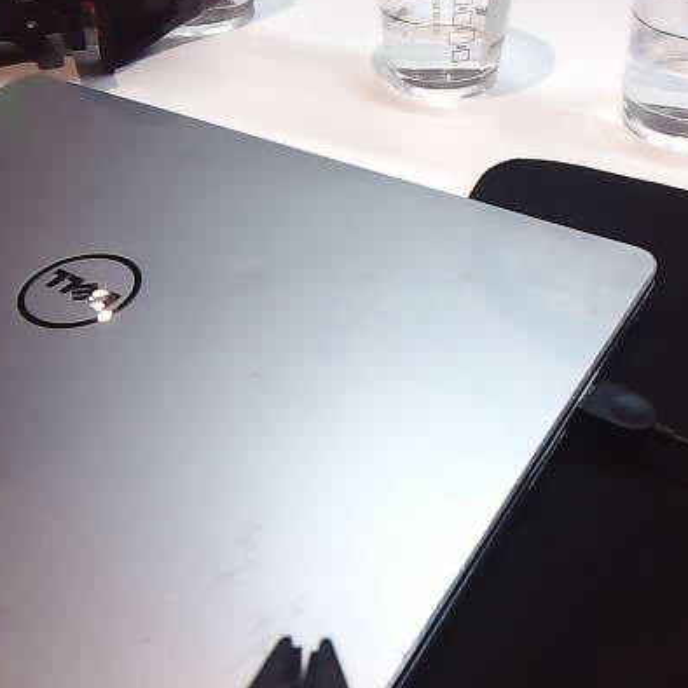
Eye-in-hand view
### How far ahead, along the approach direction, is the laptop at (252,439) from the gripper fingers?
Roughly 11.1 cm

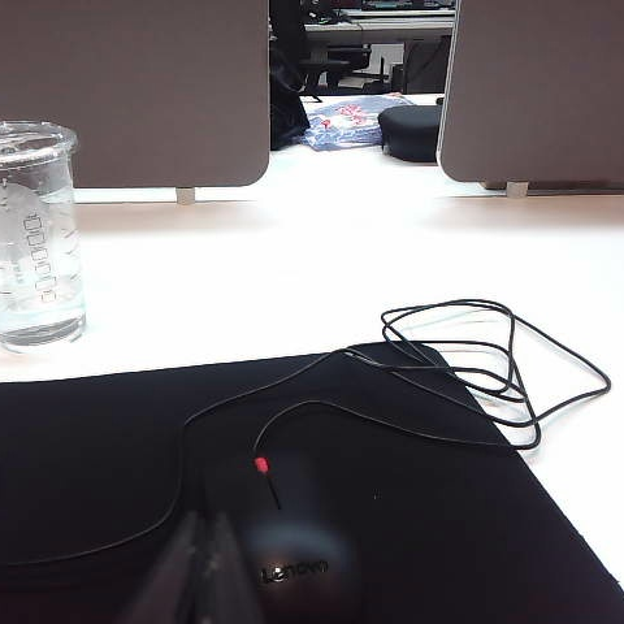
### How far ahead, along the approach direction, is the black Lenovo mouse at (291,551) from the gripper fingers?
Roughly 9.3 cm

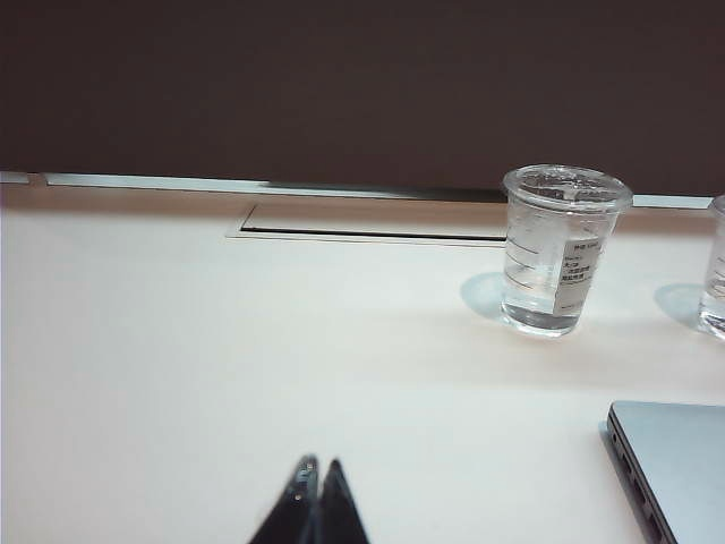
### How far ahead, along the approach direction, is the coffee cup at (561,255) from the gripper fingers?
Roughly 28.3 cm

